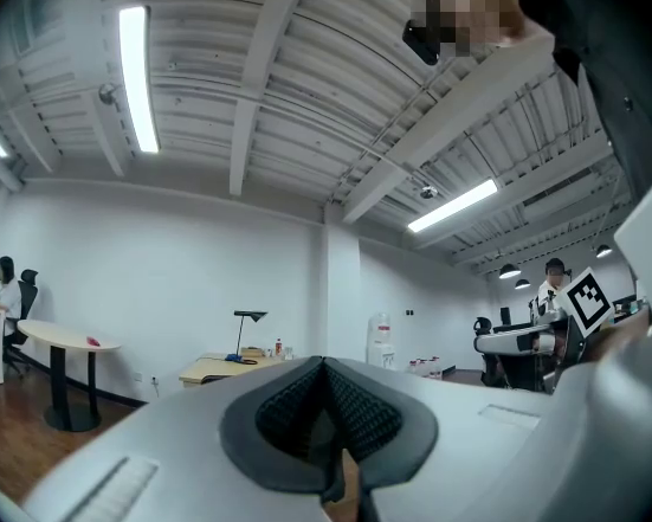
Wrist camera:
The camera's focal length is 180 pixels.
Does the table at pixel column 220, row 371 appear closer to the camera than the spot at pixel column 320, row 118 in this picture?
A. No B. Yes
B

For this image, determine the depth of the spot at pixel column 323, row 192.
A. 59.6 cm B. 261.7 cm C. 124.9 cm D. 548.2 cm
B

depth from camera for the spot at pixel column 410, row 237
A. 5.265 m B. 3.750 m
B

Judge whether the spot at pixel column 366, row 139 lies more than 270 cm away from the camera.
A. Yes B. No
B

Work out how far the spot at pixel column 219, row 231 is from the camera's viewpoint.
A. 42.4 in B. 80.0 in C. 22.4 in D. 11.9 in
B

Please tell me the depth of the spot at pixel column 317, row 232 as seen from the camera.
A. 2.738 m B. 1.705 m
A

